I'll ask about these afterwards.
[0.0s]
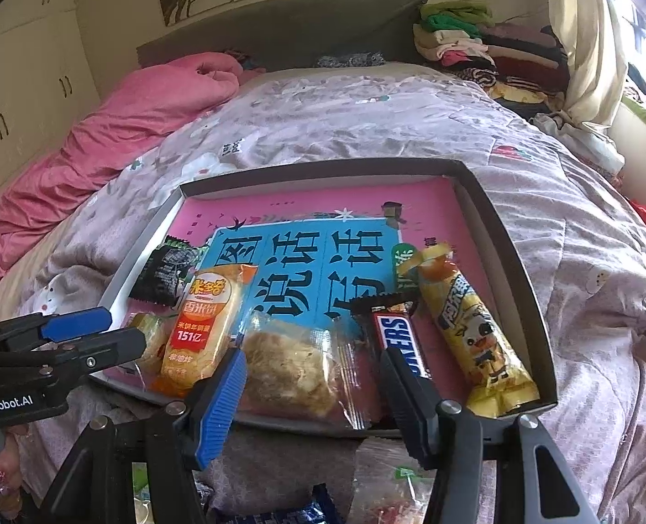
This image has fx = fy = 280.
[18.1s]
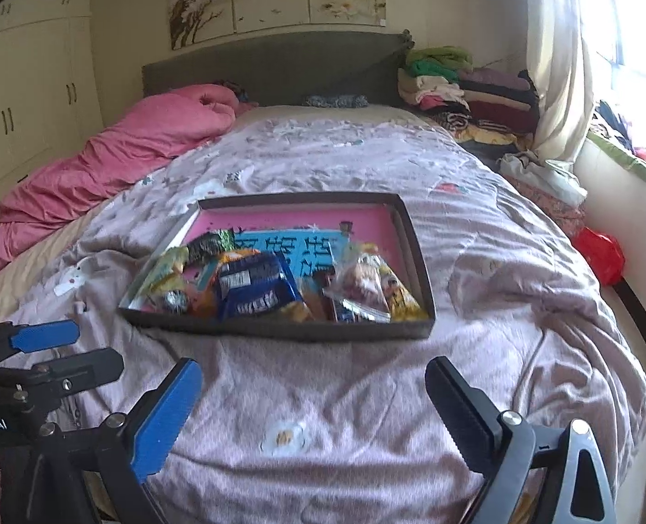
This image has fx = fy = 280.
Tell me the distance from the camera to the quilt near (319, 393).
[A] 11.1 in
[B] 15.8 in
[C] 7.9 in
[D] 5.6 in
C
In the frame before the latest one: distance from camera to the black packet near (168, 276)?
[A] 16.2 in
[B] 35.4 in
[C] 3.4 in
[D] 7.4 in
D
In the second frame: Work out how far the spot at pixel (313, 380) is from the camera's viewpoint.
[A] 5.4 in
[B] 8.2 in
B
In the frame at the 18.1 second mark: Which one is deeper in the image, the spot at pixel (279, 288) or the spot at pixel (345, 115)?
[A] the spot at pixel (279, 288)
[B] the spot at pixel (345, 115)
B
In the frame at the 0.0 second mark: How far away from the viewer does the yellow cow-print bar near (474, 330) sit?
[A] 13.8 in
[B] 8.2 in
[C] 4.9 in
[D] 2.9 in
C
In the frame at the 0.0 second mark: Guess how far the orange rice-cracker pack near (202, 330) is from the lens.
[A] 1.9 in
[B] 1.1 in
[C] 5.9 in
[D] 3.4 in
C
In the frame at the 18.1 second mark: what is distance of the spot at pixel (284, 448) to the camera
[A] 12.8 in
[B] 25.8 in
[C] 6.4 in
C
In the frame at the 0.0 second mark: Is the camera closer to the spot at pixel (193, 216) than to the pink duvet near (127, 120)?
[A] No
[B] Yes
B
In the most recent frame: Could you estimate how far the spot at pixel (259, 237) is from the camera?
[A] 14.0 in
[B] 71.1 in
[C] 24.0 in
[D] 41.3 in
A
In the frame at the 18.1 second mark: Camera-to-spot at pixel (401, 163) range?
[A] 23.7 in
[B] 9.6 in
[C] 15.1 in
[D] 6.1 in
A
